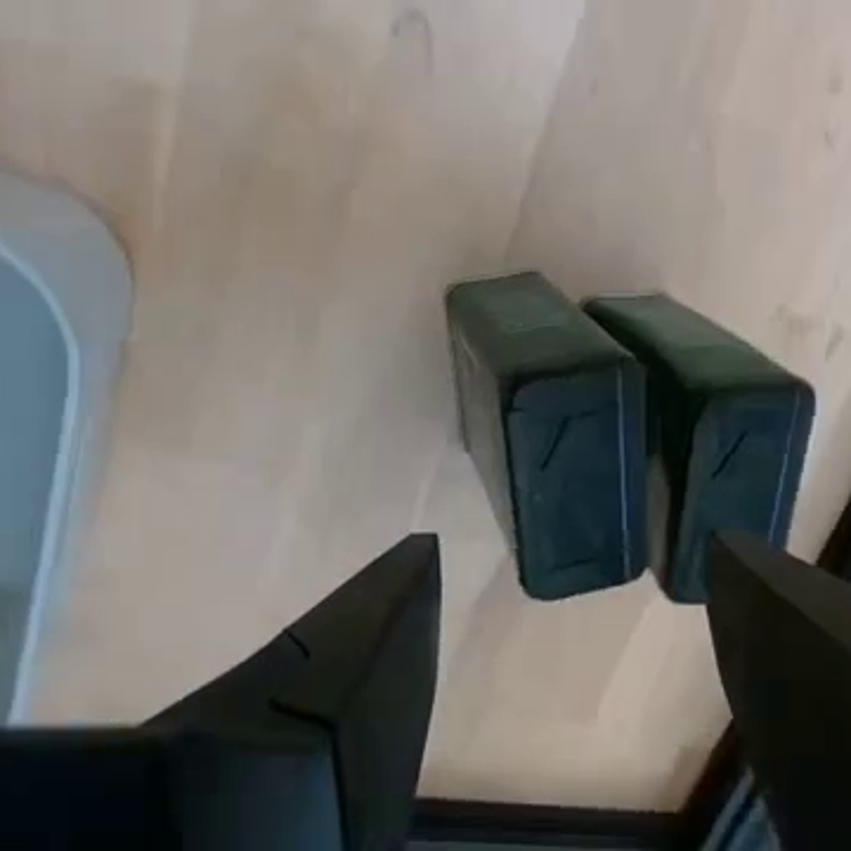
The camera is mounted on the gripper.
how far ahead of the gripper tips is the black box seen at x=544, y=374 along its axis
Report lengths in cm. That'd be 5.3 cm.
